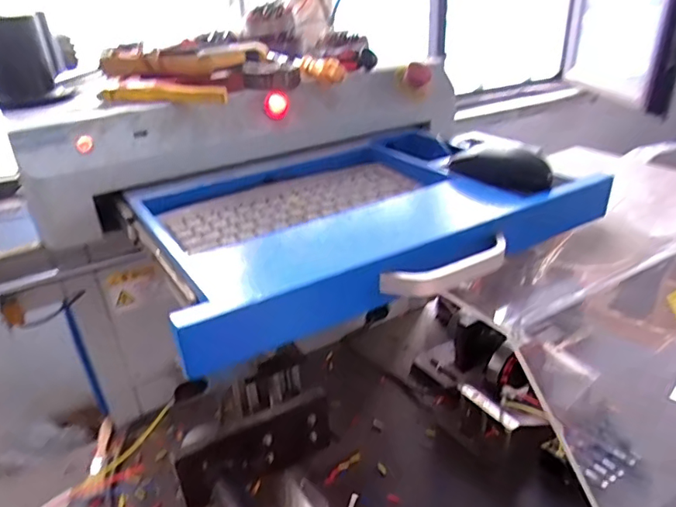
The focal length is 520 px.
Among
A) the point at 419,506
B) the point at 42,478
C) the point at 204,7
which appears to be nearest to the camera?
the point at 419,506

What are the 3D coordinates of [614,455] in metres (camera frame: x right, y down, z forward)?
(0.349, 0.256, 0.645)

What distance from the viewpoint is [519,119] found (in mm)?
1792

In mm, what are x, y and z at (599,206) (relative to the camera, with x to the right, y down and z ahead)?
(284, -49, 573)

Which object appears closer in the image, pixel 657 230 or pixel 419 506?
pixel 419 506

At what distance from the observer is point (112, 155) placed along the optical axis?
594 millimetres

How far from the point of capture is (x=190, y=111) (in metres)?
0.635

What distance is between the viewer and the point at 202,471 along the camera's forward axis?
561mm

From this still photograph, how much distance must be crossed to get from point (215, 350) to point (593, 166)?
1668 millimetres

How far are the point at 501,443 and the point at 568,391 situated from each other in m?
0.121

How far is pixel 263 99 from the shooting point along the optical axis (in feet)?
2.250

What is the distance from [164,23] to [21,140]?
886 mm

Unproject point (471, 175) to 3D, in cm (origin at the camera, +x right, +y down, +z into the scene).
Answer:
(14.7, -8.4, 58.4)

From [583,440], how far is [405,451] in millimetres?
230

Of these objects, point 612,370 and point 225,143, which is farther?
point 612,370

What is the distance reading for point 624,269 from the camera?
1505mm

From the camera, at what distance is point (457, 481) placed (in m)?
0.651

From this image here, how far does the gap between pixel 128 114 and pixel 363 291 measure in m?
0.366

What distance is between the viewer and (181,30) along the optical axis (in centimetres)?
130.7

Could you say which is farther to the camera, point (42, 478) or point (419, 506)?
point (42, 478)

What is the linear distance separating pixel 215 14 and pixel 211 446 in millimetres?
1031

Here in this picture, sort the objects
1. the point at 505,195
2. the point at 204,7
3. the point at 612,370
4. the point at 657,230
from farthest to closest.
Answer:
1. the point at 657,230
2. the point at 204,7
3. the point at 612,370
4. the point at 505,195

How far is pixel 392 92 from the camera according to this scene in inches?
30.77
